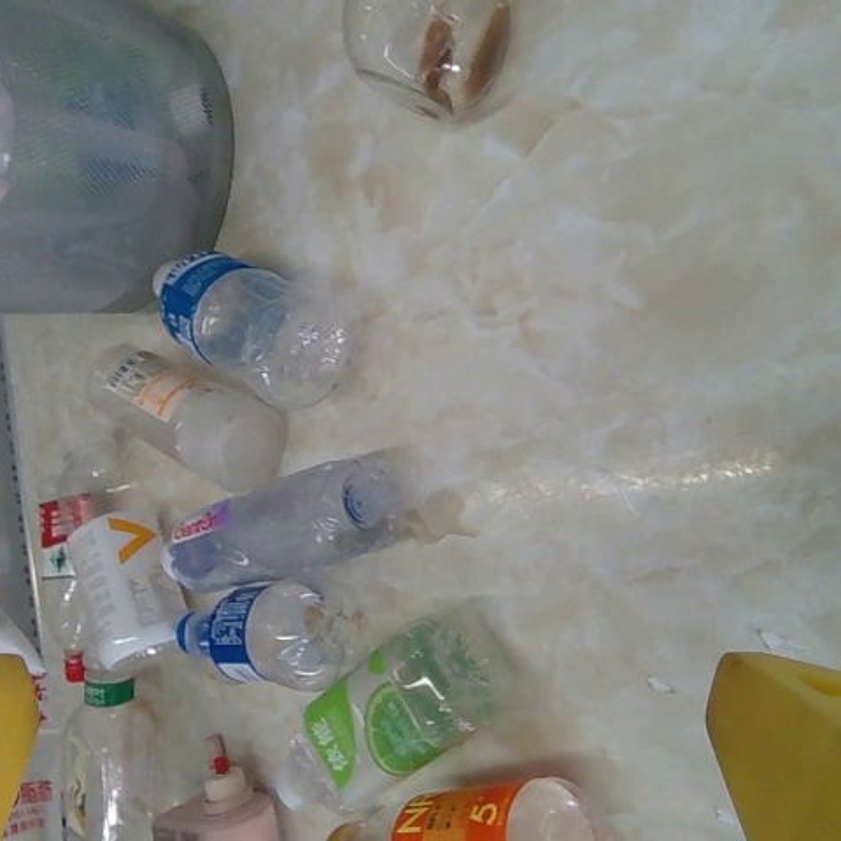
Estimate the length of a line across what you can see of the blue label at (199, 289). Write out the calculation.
Real size ≈ 5.6 cm
Opposite edges: (177, 338), (217, 253)
Size in the image = sqrt((217 - 177)^2 + (338 - 253)^2) = 94 px
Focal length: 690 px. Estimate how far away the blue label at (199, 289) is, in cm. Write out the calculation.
Depth = focal length * real size / size in the image = 690 * 5.6 / 94 = 41.1 cm
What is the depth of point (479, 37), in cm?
33.1
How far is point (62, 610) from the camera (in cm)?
56.4
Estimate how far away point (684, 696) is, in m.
0.285
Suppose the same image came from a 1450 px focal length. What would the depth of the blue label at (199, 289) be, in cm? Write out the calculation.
Depth = focal length * real size / size in the image = 1450 * 5.6 / 94 = 86.4 cm
